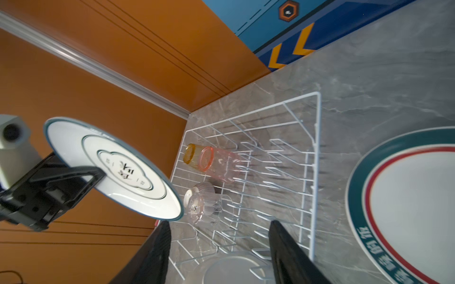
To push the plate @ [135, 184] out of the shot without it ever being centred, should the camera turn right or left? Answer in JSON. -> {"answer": "right"}
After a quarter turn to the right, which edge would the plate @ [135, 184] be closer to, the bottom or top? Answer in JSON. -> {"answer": "top"}
